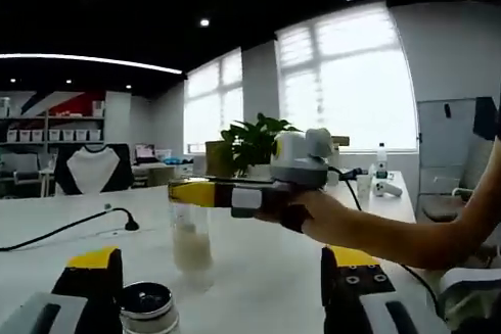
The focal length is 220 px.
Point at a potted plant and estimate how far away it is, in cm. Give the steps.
Position in the image: (247, 148)
Opposite edges: (234, 170), (267, 118)
Size in pixels = sqrt((267 - 234)^2 + (170 - 118)^2) = 62 px
Real size ≈ 29.6 cm
Distance from the camera = focal length * real size / size in pixels = 220 * 29.6 / 62 = 105.0 cm
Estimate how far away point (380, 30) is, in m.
1.614
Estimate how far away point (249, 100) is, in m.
3.060
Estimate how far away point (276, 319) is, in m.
0.186
